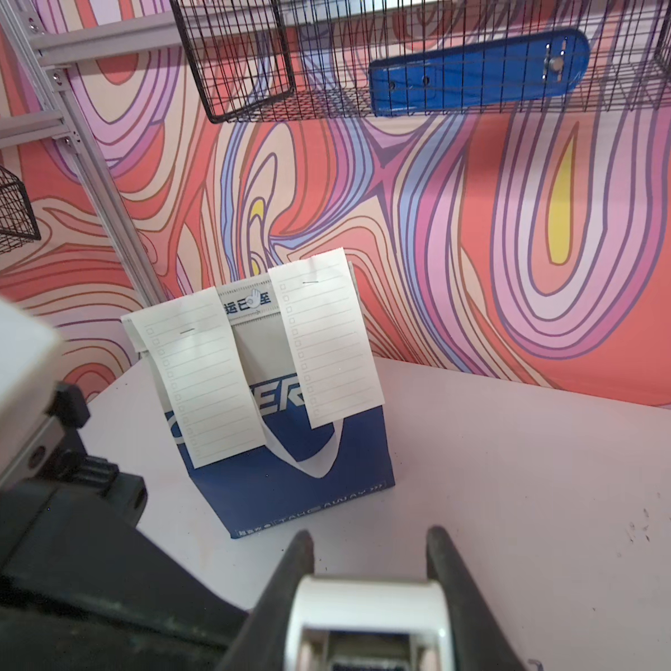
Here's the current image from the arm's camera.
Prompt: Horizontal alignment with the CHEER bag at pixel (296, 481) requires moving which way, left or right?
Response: Left

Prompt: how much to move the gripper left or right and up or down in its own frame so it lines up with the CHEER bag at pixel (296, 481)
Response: Left: 8.6 centimeters, down: 22.3 centimeters

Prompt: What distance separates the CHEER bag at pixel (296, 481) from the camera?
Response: About 40.3 centimeters

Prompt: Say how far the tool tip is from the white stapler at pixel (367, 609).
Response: About 2.3 centimeters

